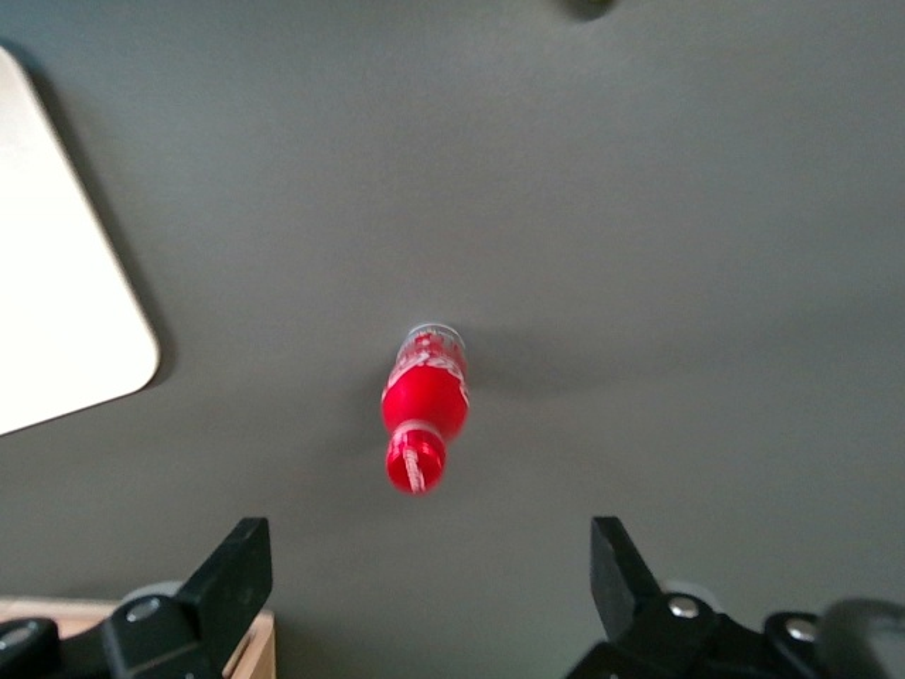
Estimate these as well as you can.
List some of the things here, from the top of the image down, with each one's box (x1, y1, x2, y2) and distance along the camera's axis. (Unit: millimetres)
1. white board: [0, 50, 158, 434], 408 mm
2. red plastic bottle: [382, 324, 469, 494], 286 mm
3. wooden box: [0, 598, 276, 679], 442 mm

